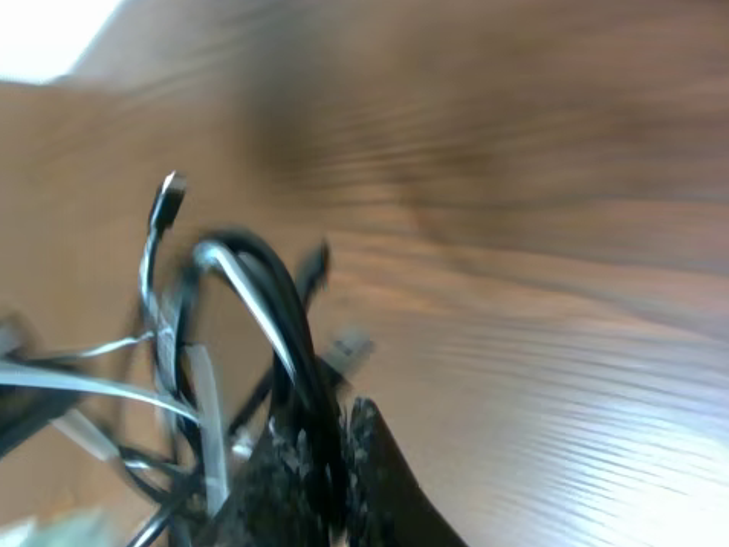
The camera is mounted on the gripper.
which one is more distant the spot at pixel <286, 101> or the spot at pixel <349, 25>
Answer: The spot at pixel <286, 101>.
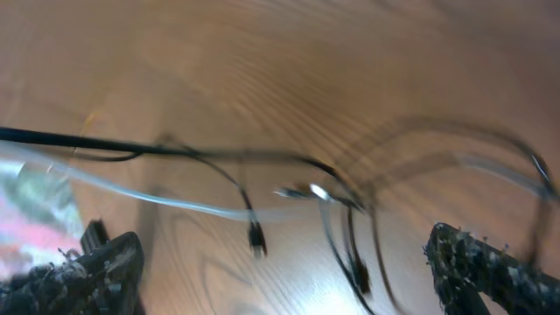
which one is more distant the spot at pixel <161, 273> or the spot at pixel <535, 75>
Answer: The spot at pixel <161, 273>.
